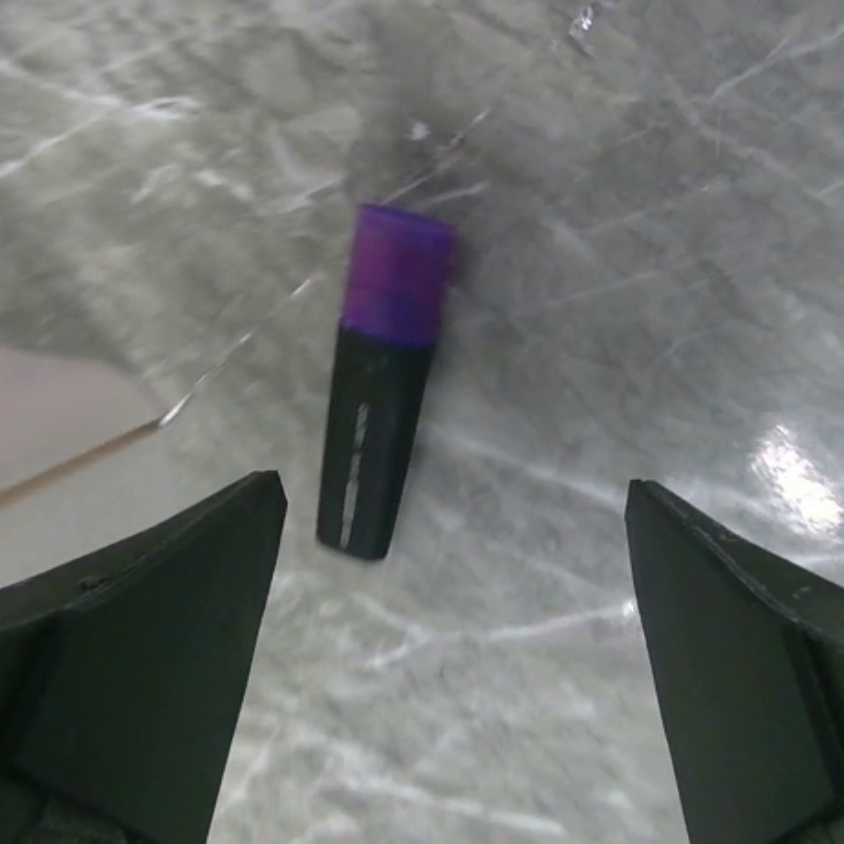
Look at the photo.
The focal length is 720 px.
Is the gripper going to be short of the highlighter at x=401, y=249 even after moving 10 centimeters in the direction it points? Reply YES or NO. NO
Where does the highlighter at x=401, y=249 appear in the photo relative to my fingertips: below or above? above
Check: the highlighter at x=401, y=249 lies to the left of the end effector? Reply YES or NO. YES
